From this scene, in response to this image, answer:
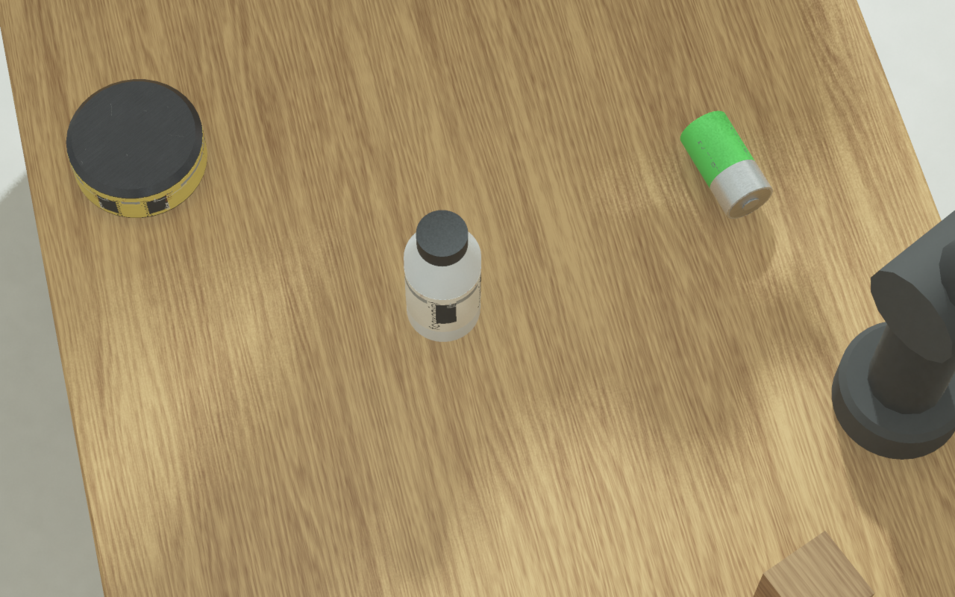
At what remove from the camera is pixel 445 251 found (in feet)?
3.958

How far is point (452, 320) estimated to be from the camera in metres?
1.268

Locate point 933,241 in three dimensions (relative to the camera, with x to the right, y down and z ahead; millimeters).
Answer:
(240, -30, 1112)

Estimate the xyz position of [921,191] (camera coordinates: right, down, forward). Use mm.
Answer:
(282, -68, 1341)

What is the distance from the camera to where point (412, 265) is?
1230 mm

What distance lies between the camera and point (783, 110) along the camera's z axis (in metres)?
1.366

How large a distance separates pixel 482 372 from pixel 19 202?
0.907m

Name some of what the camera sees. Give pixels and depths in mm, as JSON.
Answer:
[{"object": "bottle", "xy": [442, 277], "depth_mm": 1224}]

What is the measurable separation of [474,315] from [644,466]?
0.451ft

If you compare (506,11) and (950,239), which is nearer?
(950,239)

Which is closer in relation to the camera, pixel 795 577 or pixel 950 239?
pixel 950 239

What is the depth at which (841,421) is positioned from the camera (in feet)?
4.153

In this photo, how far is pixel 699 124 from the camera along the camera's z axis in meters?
1.325

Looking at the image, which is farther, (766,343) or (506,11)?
(506,11)

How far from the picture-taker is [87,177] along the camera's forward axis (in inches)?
51.32

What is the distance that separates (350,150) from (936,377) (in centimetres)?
40.1

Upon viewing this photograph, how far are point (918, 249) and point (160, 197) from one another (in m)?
0.472

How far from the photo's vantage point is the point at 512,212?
4.374ft
